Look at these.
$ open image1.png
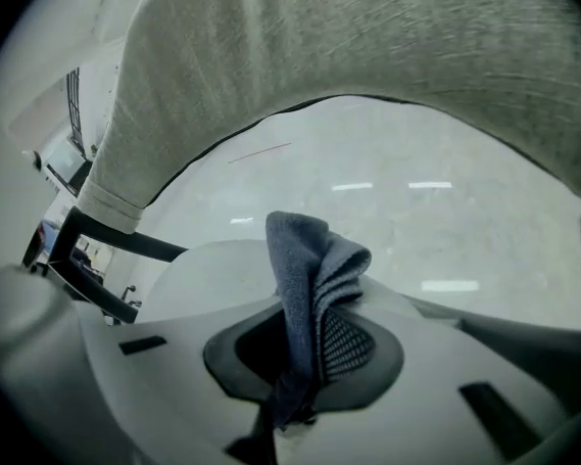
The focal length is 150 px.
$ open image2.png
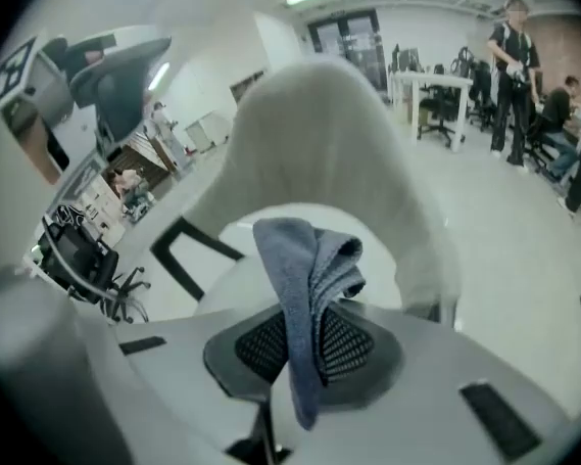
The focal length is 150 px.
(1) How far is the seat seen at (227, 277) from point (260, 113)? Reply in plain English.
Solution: The distance separating the seat seen at (227, 277) and point (260, 113) is roughly 0.422 metres.
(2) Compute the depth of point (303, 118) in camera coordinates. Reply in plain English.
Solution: The photo places point (303, 118) at a depth of 0.221 metres.
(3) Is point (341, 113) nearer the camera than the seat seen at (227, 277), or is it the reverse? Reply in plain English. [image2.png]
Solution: Between point (341, 113) and the seat seen at (227, 277), the one that comes first in depth is point (341, 113).
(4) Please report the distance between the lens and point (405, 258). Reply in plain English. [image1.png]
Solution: Point (405, 258) appears at a camera distance of 0.453 metres.
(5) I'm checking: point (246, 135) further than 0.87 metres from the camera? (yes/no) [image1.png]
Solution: Yes.
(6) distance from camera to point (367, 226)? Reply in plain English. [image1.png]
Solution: Measured from the camera, point (367, 226) is 0.585 metres away.
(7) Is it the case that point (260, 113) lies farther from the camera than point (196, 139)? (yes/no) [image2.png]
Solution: No.
